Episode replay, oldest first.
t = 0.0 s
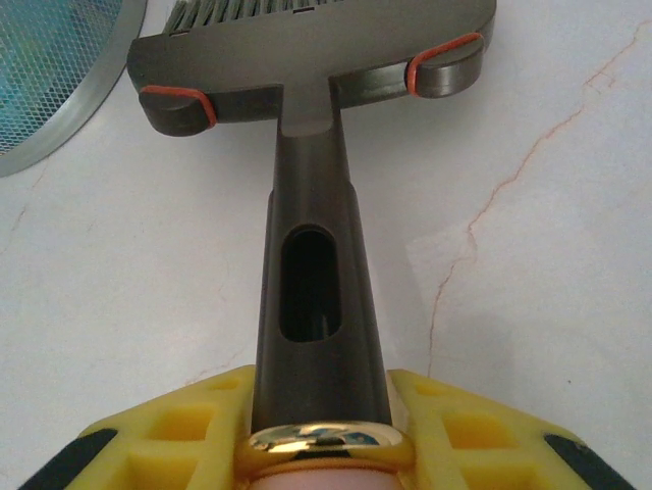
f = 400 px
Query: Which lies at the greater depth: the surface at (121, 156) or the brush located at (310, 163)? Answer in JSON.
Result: {"estimate": "surface at (121, 156)"}
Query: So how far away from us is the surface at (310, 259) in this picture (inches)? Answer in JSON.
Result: {"estimate_in": 3.7}
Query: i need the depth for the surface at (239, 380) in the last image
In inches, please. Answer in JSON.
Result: {"estimate_in": 3.3}
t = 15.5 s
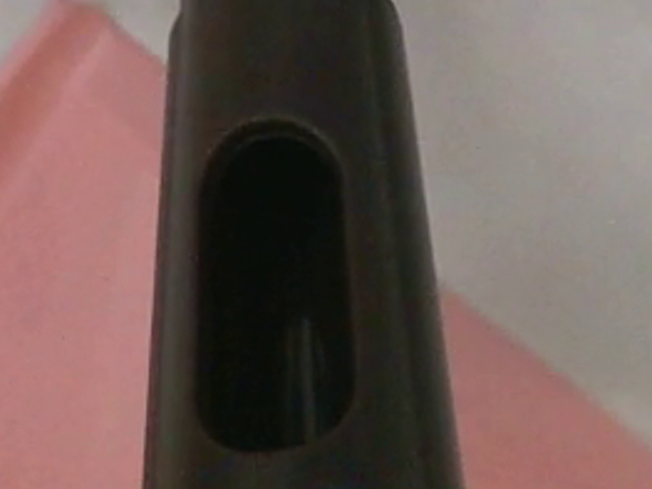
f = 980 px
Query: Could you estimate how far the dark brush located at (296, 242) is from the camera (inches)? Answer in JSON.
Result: {"estimate_in": 3.3}
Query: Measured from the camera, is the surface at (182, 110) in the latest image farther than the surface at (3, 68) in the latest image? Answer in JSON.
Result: {"estimate": false}
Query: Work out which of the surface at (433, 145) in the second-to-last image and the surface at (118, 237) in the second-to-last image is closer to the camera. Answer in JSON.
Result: {"estimate": "surface at (433, 145) in the second-to-last image"}
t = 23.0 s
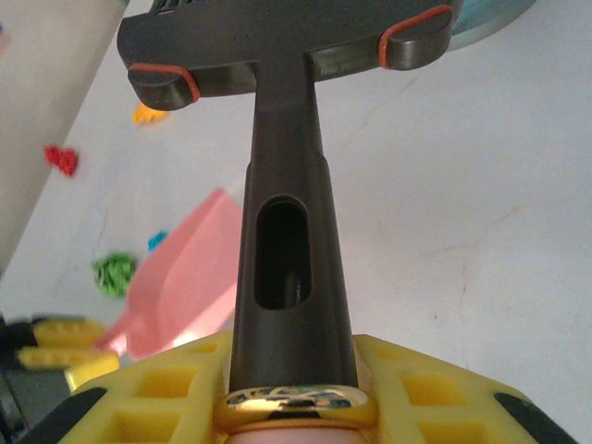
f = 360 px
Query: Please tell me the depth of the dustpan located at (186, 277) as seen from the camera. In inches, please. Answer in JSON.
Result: {"estimate_in": 13.1}
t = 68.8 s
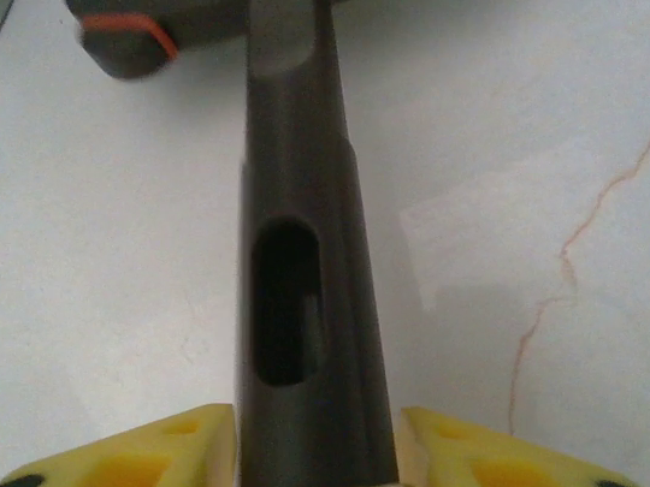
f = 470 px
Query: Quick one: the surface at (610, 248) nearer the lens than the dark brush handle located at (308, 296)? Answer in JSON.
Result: {"estimate": false}
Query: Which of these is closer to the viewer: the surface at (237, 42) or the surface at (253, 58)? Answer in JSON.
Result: {"estimate": "surface at (253, 58)"}
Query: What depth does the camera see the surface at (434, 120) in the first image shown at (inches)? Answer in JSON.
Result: {"estimate_in": 6.8}
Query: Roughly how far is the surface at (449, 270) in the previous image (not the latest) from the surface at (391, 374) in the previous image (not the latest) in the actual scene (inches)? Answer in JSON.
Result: {"estimate_in": 9.6}
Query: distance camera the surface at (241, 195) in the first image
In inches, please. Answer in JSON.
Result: {"estimate_in": 7.7}
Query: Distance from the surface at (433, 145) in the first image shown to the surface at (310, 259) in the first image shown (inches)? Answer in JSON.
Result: {"estimate_in": 4.0}
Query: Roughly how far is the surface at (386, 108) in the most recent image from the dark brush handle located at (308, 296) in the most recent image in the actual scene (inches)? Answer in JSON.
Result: {"estimate_in": 3.3}
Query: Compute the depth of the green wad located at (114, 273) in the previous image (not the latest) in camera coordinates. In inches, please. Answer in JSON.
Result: {"estimate_in": 17.0}
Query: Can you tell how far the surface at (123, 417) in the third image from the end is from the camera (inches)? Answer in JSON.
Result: {"estimate_in": 7.1}
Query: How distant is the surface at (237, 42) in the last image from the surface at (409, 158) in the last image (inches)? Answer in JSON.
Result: {"estimate_in": 2.9}
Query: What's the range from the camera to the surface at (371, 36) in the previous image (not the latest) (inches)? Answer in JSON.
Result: {"estimate_in": 4.8}
